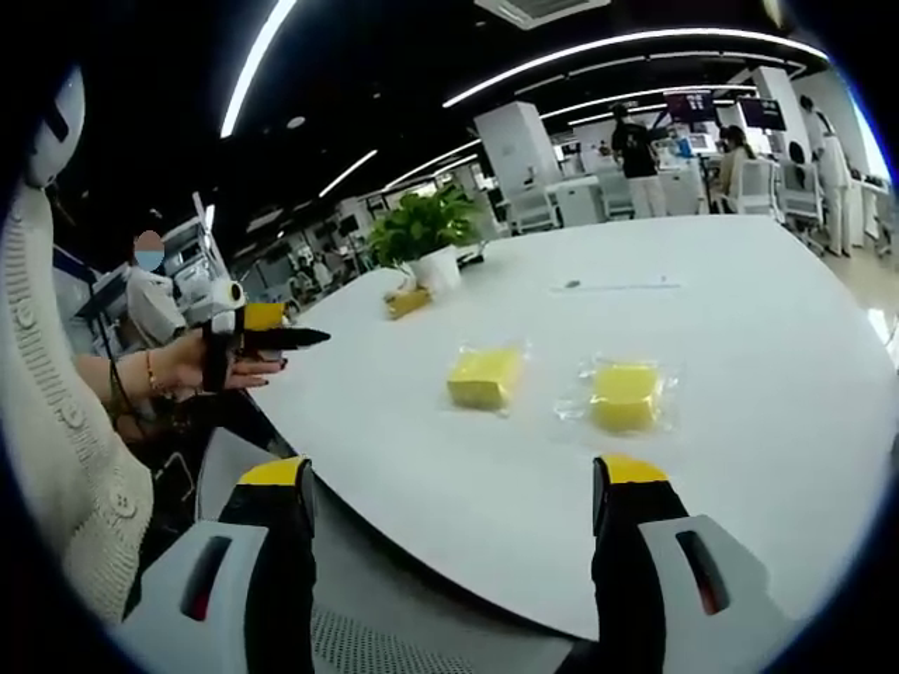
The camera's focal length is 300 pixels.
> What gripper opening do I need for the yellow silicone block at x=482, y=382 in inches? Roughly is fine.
4 inches
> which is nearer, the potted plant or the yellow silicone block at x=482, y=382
the yellow silicone block
